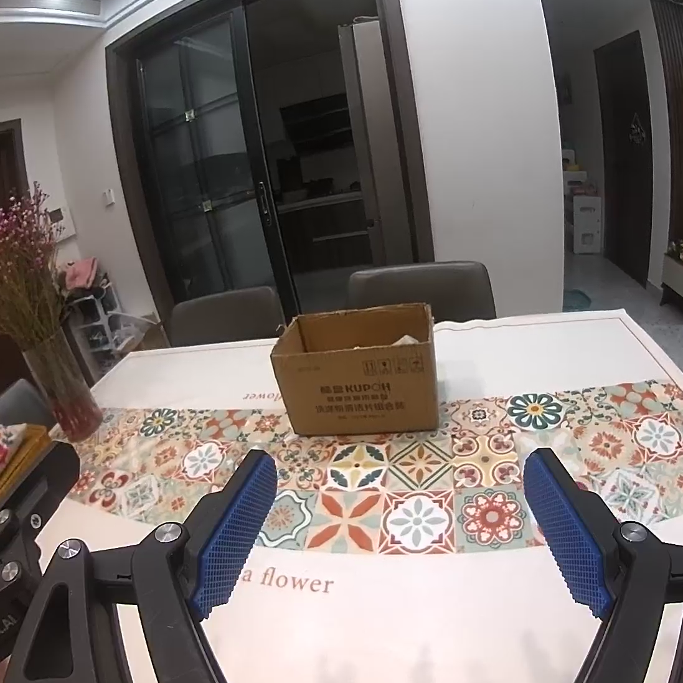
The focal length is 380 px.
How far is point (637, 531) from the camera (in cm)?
7.1
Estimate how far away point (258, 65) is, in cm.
278.6
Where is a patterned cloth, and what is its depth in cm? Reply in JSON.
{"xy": [443, 489], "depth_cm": 47.4}
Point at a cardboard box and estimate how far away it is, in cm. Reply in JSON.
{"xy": [343, 376], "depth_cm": 53.3}
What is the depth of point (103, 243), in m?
1.689
